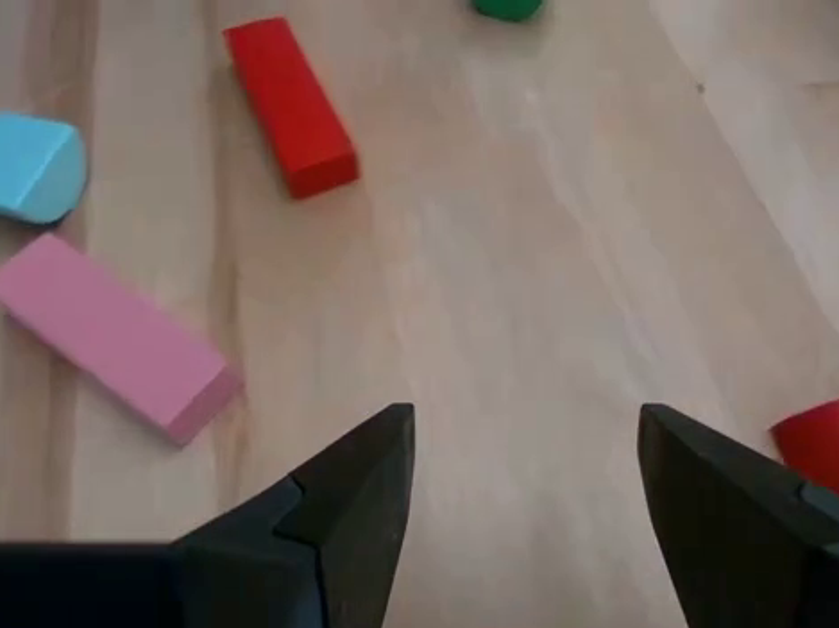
Operator: which direction should the robot hand go, and how much, to face the red bar at 292,104 straight on
In cm, please. Tell me briefly.
Robot: Move the gripper 7cm left and 6cm up.
Operator: Looking down from my wrist, is the pink bar at 110,337 off to my left?
Robot: Yes
Operator: What vertical correction in the tool frame aligns the tool tip with the cyan block at 6,161, in cm? Tell me briefly.
Robot: A correction of 4cm up.
Operator: How far is the pink bar at 110,337 beyond where the jaws currently end, along the gripper axis, in cm? Tell me briefly.
Robot: That'd be 5cm.
Operator: how much to nudge the hand left or right for the cyan block at 6,161
In cm, please. Tell me briefly.
Robot: About 15cm left.
Operator: How far must I push the gripper forward so the fingertips line up with the cyan block at 6,161, in cm? Tell me briefly.
Robot: Around 9cm to go.
Operator: How far should I advance the hand so its fingertips are level with the red bar at 292,104, in cm? Tell me briefly.
Robot: The red bar at 292,104: 12cm.
